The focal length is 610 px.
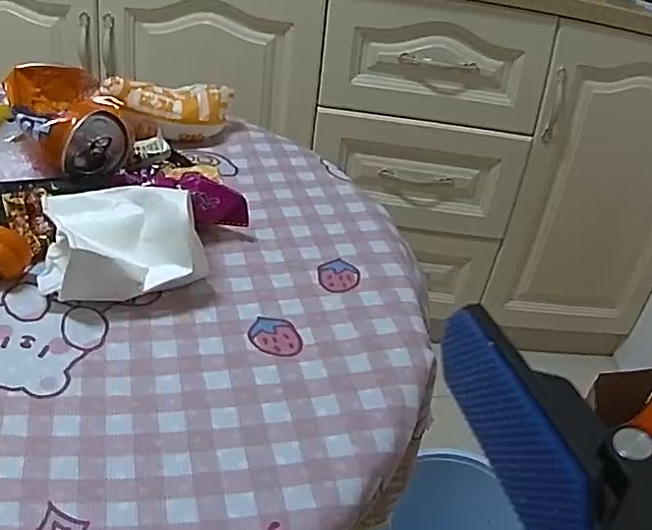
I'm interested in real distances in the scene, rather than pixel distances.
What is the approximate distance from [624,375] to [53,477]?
1107mm

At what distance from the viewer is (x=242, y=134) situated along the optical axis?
20.08 inches

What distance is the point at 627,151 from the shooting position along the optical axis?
3.468ft

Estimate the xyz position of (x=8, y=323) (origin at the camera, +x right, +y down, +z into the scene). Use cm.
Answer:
(-16.7, 3.7, 29.3)

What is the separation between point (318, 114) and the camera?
3.427 feet

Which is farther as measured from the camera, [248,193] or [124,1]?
[124,1]

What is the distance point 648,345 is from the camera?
123.4cm

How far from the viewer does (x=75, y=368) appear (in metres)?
0.28

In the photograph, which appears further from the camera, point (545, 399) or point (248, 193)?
point (248, 193)

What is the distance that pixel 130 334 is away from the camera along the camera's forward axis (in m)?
0.31

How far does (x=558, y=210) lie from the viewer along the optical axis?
44.97 inches

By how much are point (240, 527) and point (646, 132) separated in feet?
3.57

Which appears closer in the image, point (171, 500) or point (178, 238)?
point (171, 500)

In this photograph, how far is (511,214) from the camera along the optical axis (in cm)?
114.8

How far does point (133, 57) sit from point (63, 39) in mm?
141

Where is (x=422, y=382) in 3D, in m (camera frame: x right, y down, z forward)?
(0.052, 0.063, 0.316)

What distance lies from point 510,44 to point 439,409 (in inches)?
28.19
